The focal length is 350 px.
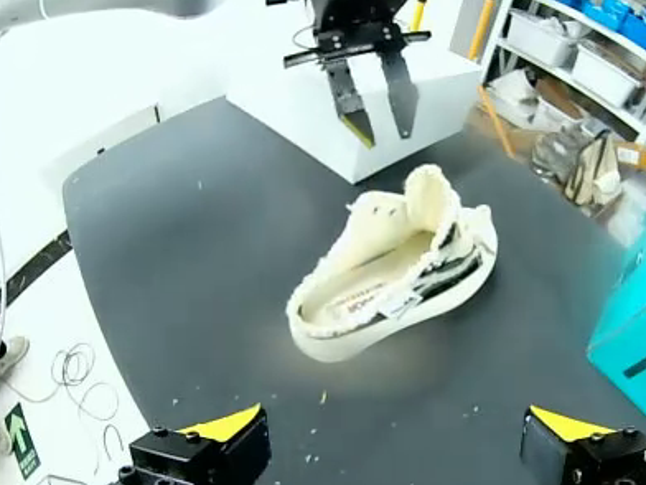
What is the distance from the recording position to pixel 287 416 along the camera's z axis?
0.931ft

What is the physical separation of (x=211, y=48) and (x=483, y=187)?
1037 millimetres

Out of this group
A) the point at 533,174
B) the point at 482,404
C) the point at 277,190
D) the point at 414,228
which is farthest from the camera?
the point at 533,174

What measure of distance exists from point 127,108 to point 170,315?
3.213ft

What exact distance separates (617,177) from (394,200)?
1.818 m

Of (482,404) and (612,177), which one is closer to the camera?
(482,404)

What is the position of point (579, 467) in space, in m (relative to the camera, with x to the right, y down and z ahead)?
(0.060, 0.054, 0.054)

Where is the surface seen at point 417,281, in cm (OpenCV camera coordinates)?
(8.2, 3.3, 29.1)

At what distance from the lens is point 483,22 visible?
158.8 centimetres

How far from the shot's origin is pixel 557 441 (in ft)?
0.222

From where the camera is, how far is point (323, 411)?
28.7cm

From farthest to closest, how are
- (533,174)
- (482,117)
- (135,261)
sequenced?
(482,117)
(533,174)
(135,261)

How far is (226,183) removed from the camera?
48.5 centimetres

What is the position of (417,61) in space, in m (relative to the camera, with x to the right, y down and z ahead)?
(0.160, -0.353, 0.588)

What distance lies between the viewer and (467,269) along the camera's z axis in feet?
1.092

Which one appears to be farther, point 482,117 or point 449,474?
point 482,117

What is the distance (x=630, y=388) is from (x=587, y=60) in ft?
6.566

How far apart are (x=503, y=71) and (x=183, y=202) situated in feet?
8.625

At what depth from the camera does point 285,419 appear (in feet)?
0.923

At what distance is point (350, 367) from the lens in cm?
31.5

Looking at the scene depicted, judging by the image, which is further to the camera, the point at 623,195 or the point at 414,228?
the point at 623,195

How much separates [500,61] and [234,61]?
2.375 metres

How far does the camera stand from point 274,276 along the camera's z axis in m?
0.384
